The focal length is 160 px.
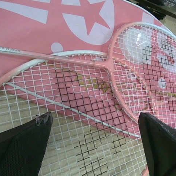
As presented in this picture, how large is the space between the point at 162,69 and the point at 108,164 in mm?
195

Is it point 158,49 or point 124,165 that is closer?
point 124,165

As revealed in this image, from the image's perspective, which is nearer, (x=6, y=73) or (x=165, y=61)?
(x=6, y=73)

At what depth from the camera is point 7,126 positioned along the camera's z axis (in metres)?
0.18

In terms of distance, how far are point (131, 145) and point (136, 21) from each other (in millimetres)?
216

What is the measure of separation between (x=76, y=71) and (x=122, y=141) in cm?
12.1

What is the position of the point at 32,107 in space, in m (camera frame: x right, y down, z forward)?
(-0.063, 0.022, 0.190)

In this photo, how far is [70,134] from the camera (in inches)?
8.07

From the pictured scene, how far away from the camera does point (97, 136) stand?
218 millimetres

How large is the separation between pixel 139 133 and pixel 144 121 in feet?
0.36

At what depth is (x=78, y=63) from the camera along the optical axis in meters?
0.22

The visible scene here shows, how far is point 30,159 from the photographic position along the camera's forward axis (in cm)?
11.7

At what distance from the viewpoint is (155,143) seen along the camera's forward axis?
114 millimetres

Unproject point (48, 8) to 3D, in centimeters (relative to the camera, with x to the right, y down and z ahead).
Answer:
(-5.1, -10.5, 21.6)

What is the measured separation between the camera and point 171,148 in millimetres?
86

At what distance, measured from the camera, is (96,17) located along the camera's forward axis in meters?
0.25

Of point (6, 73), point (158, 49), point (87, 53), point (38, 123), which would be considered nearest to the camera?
point (38, 123)
